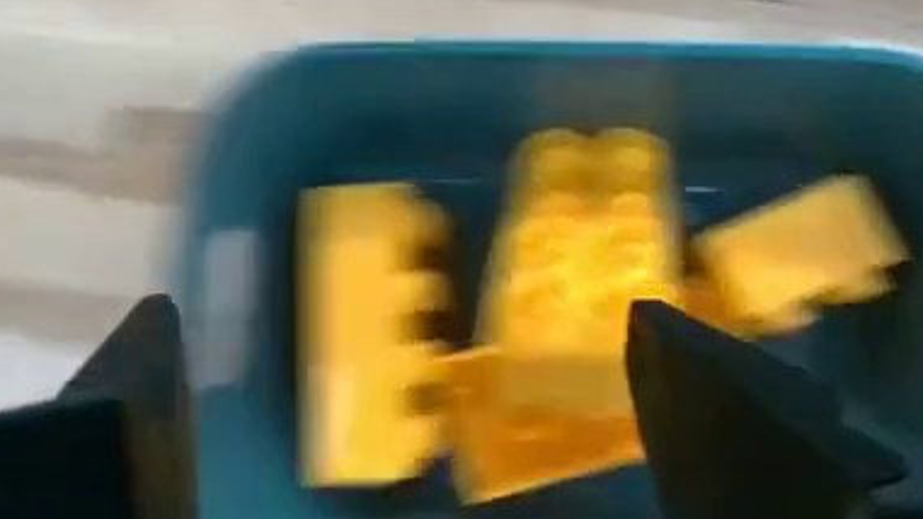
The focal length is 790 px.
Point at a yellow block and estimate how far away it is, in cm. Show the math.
Position in the image: (374, 374)
Edge pixels: (373, 185), (373, 483)
Span in pixels = 483 - 185 = 298 px
Real span ≈ 6.4 cm
Distance from the camera = focal length × real span / span in pixels = 790 × 6.4 / 298 = 17.0 cm
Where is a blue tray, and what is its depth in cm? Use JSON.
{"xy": [778, 115], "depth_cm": 16.4}
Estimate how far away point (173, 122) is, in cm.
22.6
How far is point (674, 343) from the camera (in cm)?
9.2
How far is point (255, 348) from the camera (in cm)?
17.2
